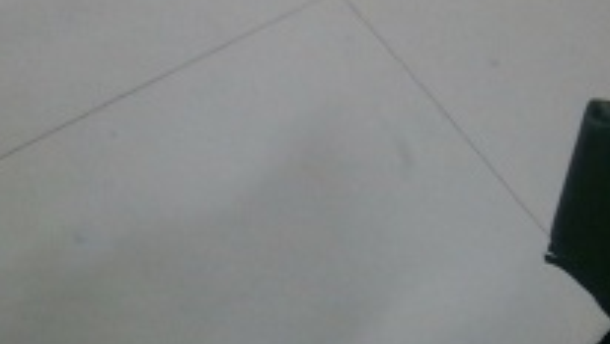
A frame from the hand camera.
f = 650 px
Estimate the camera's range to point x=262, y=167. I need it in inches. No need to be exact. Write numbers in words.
six inches
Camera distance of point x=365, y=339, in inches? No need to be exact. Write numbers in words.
five inches
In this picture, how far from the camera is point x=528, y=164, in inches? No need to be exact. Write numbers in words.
seven inches
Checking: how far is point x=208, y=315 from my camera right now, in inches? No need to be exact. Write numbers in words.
five inches
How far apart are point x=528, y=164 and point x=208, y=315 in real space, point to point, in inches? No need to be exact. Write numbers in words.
four inches
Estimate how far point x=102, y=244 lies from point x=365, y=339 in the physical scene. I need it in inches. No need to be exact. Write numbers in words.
two inches
